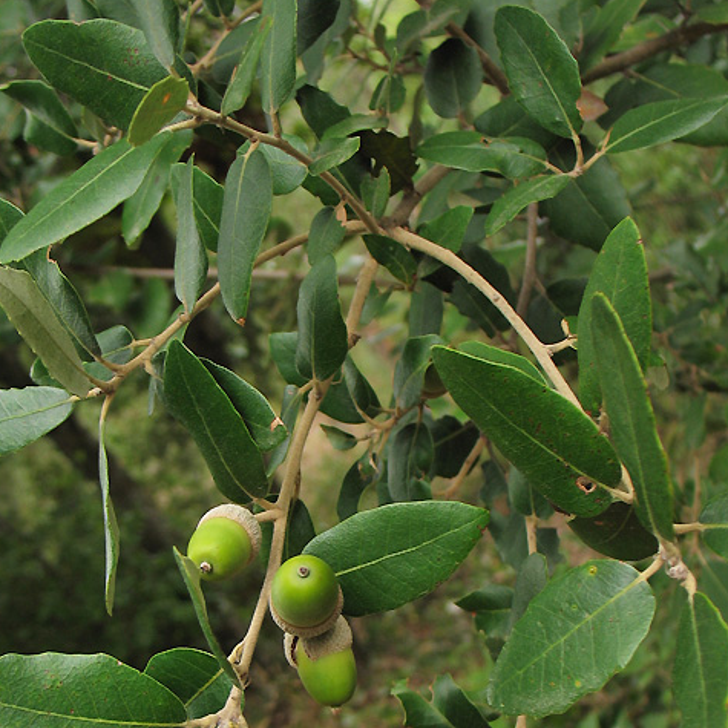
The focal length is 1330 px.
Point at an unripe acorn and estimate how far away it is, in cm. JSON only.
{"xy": [328, 665], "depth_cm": 26.2}
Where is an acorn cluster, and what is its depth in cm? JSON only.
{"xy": [288, 601], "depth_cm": 24.5}
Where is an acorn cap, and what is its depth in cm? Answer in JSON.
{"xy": [310, 629], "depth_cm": 25.3}
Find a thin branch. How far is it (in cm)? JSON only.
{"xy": [495, 302], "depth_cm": 26.0}
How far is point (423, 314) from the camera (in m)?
0.340
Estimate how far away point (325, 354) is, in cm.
29.2
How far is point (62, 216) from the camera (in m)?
0.261
